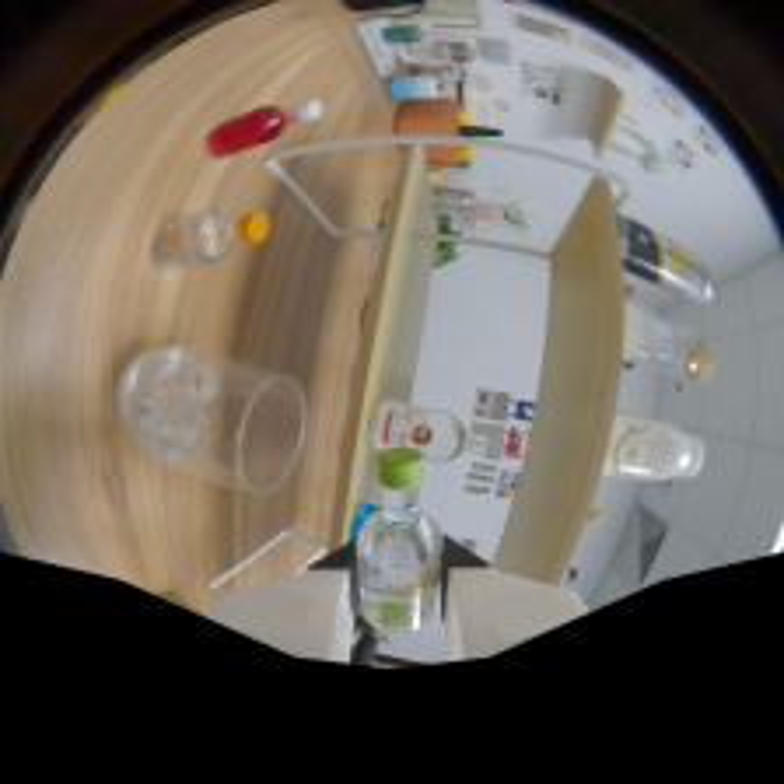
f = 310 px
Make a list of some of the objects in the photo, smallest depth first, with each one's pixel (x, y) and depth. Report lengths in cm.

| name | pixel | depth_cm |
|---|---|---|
| clear glass with ice | [239, 425] | 11.6 |
| small bottle with orange cap | [194, 239] | 13.8 |
| white labeled bottle | [435, 435] | 20.7 |
| green plant | [362, 624] | 20.7 |

